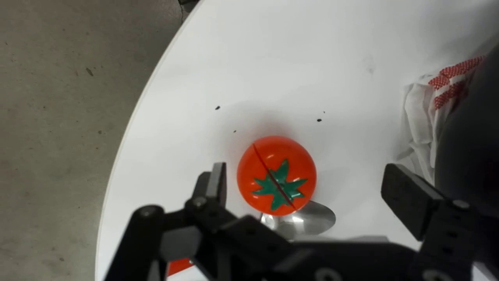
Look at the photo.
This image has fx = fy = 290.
Range to the spoon (centimeters)? Answer 'unknown' if you can't see it.
22.7 centimeters
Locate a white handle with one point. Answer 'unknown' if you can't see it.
unknown
